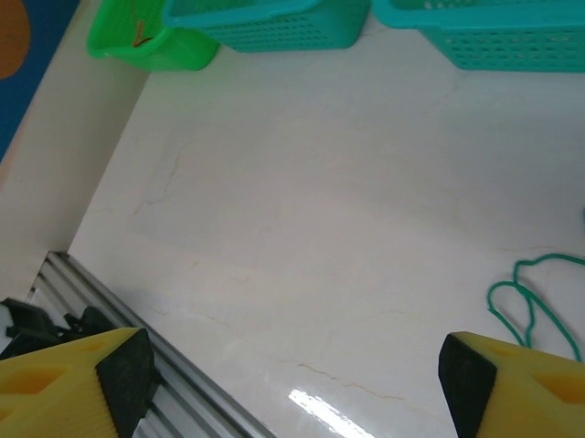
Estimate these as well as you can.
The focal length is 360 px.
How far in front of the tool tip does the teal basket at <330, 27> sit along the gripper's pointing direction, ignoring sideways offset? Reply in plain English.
I'd say 34.2 cm.
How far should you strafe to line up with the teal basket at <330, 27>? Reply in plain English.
Best guess: 3.5 cm right.
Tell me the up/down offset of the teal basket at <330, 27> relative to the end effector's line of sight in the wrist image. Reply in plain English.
Jog 8.3 cm up.
